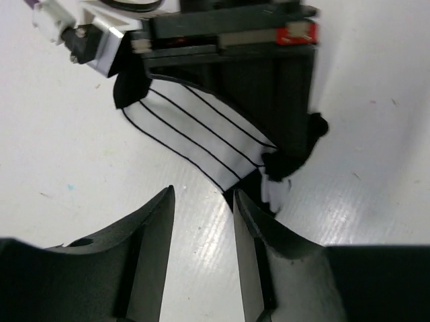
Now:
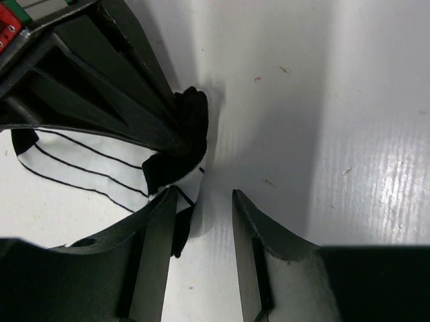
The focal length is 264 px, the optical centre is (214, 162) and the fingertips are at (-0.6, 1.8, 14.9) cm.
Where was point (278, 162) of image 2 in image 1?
[368, 163]
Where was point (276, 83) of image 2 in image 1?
[385, 110]
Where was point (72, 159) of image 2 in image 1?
[179, 126]
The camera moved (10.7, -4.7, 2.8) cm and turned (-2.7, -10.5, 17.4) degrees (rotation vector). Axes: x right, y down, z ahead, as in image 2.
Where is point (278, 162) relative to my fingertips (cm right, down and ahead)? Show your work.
Same point in image 1: (368, 163)
Lens distortion: small
Corrected for the turn = (368, 163) rotated by (2.7, 10.5, -17.4) degrees = (432, 89)
Disparity in x = 432 - 278 = 154 px
Pixels from centre = 432 - 214 = 218 px
Depth = (focal length * move right - pixels from centre * move ahead) / disparity = (264 * 10.7 - 218 * 2.8) / 154 = (2824.8 - 610.4) / 154 = 2214.4 / 154 = 14.4 cm
Right of the camera = (x - centre x) * depth / focal length = (278 - 214) * 14.4 / 264 = 3.5 cm
Down from the camera = (y - centre y) * depth / focal length = (162 - 162) * 14.4 / 264 = 0.0 cm
Offset = (right, down, depth) - fingertips = (3.5, 0.0, 14.4) - (-0.6, 1.8, 14.9) = (4.1, -1.8, -0.5) cm
Between the fingers? maybe
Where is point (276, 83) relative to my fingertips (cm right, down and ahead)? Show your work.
Same point in image 1: (385, 110)
Lens distortion: small
Corrected for the turn = (385, 110) rotated by (2.7, 10.5, -17.4) degrees = (436, 23)
Disparity in x = 436 - 276 = 160 px
Pixels from centre = 436 - 214 = 222 px
Depth = (focal length * move right - pixels from centre * move ahead) / disparity = (264 * 10.7 - 222 * 2.8) / 160 = (2824.8 - 621.6) / 160 = 2203.2 / 160 = 13.8 cm
Right of the camera = (x - centre x) * depth / focal length = (276 - 214) * 13.8 / 264 = 3.2 cm
Down from the camera = (y - centre y) * depth / focal length = (83 - 162) * 13.8 / 264 = -4.1 cm
Offset = (right, down, depth) - fingertips = (3.2, -4.1, 13.8) - (-0.6, 1.8, 14.9) = (3.8, -5.9, -1.1) cm
Between the fingers? no
